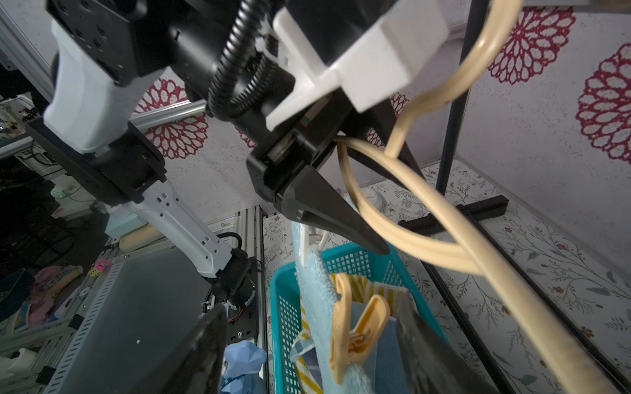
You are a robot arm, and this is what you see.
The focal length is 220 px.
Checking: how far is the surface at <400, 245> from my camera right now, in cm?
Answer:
11.2 cm
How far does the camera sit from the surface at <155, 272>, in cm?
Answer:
67.6 cm
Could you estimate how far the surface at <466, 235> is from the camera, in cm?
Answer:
8.5 cm
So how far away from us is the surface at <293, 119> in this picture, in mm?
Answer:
131 mm
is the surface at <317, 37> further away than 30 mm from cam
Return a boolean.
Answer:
true
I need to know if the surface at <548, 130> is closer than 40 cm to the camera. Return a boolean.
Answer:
false
